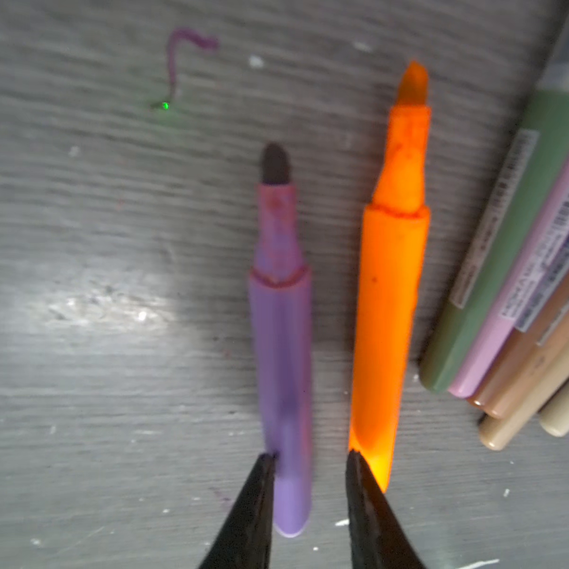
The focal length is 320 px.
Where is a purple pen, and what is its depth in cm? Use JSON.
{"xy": [281, 273], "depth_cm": 7.0}
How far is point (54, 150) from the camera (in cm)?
6.2
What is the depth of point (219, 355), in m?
0.091
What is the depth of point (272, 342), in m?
0.077
